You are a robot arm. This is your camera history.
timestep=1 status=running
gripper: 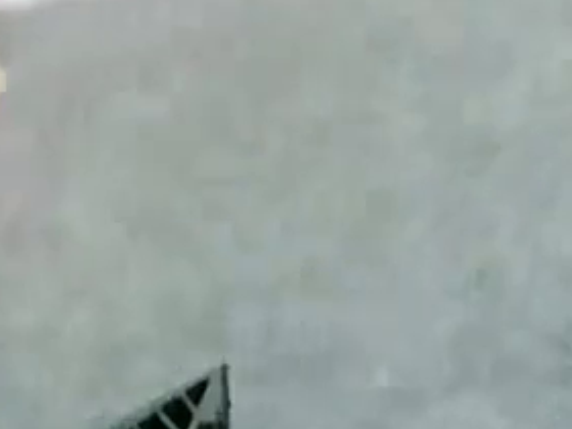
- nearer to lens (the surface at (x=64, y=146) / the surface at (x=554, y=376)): the surface at (x=554, y=376)
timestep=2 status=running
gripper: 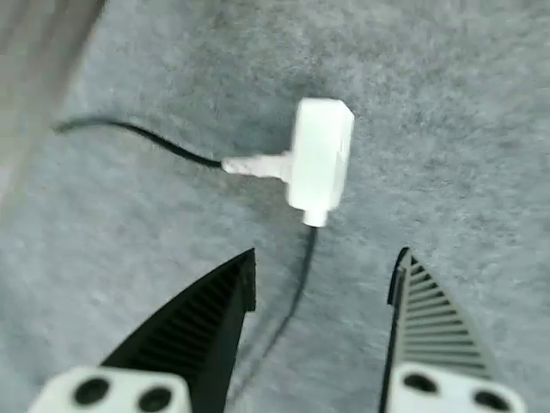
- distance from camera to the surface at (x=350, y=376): 7.3 inches
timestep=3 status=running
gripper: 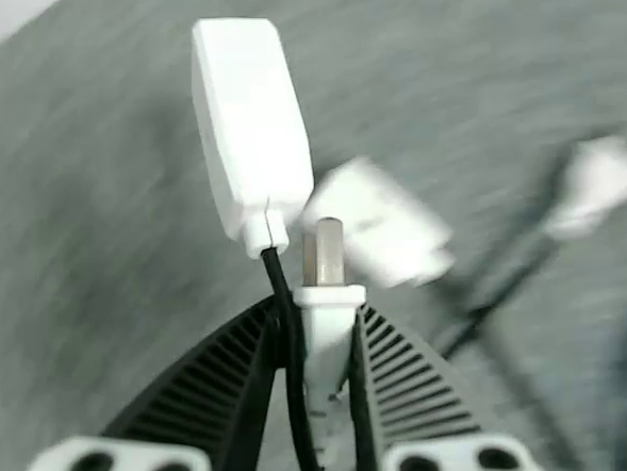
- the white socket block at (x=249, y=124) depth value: 4.7 inches
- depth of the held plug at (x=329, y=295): 4.4 inches
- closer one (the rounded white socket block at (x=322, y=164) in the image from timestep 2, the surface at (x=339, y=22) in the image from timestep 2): the rounded white socket block at (x=322, y=164) in the image from timestep 2
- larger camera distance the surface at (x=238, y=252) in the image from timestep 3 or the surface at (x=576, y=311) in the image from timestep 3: the surface at (x=238, y=252) in the image from timestep 3
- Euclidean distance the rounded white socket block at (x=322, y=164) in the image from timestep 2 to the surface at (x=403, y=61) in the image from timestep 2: 2.7 inches
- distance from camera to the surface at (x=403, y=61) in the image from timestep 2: 7.2 inches
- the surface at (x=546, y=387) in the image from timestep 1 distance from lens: 11.6 inches
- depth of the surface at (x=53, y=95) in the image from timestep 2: 9.5 inches
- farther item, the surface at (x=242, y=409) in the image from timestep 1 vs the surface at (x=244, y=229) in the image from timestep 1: the surface at (x=244, y=229) in the image from timestep 1
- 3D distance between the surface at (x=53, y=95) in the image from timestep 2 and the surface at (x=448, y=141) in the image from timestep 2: 9.0 inches
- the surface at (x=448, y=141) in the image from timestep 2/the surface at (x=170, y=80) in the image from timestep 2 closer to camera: the surface at (x=448, y=141) in the image from timestep 2
